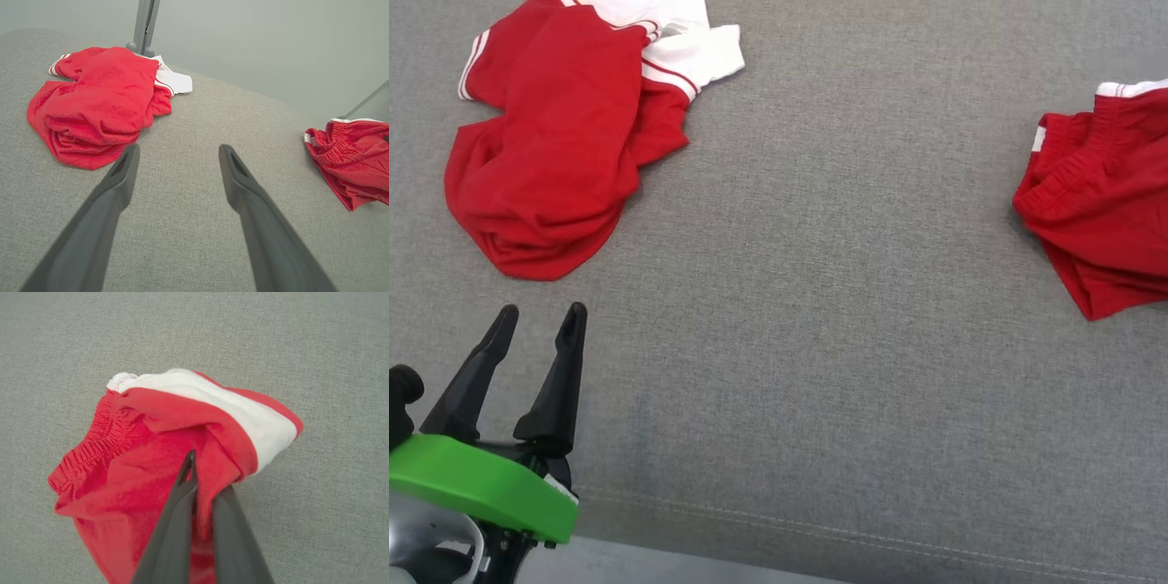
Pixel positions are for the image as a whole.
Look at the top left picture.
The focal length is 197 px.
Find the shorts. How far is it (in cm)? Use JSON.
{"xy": [363, 166], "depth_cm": 30.4}
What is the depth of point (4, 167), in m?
0.210
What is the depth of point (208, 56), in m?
0.732
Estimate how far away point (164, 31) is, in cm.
67.9
